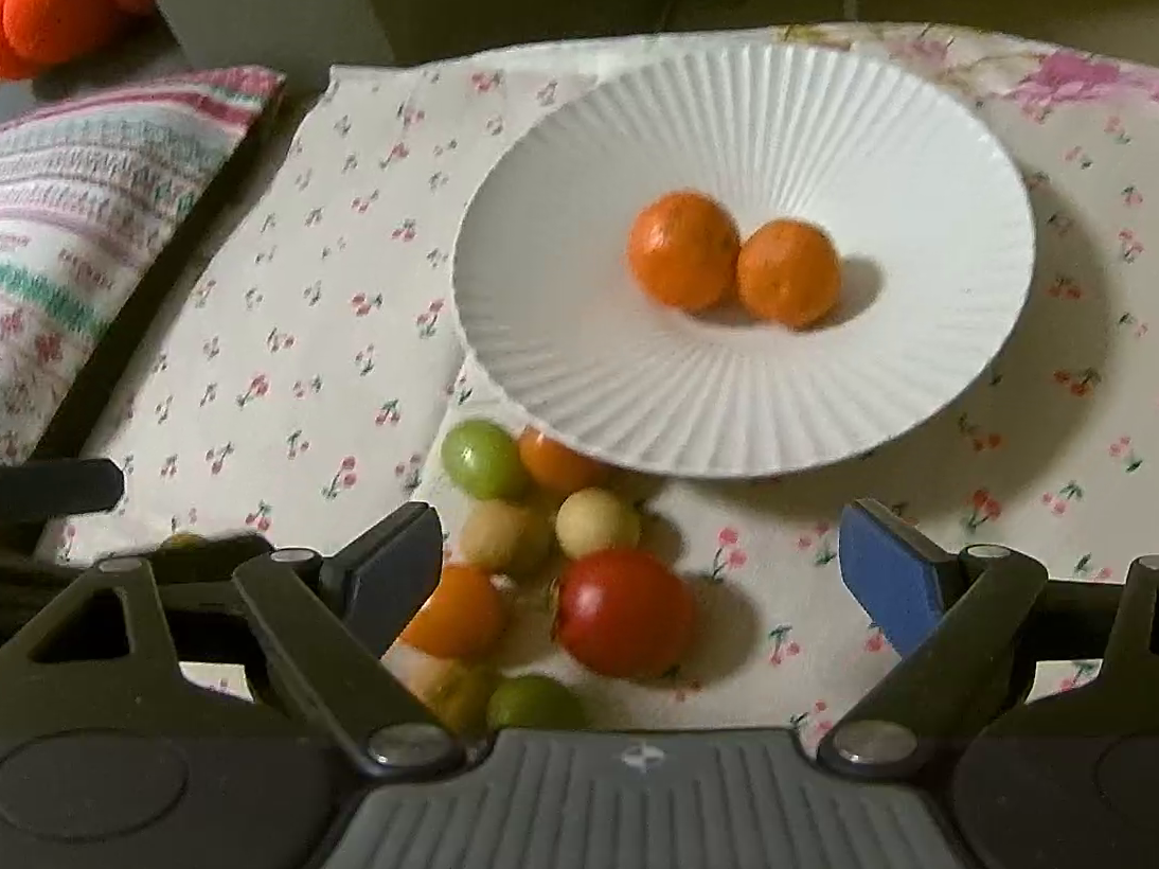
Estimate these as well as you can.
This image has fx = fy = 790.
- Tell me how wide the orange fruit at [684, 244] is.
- 0.039 meters.
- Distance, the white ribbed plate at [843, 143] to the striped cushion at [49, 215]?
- 0.429 meters.
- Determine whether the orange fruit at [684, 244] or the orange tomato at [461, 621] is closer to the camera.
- The orange tomato.
